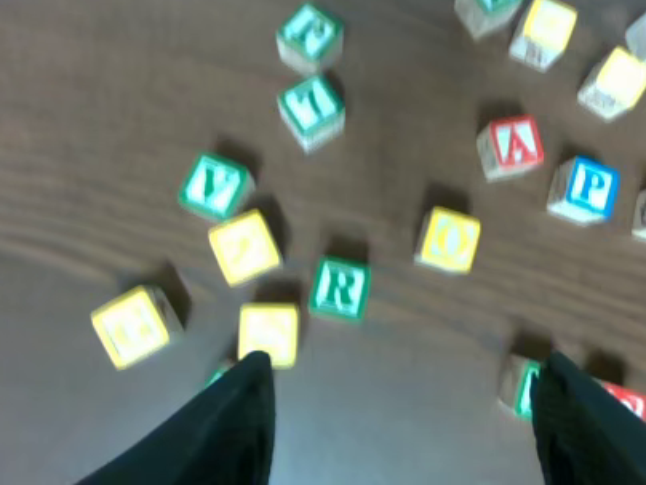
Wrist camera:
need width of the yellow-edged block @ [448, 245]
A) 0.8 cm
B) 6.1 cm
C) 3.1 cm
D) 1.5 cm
C
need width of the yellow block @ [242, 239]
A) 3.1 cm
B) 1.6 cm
A
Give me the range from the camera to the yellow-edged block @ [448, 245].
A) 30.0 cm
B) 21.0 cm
A
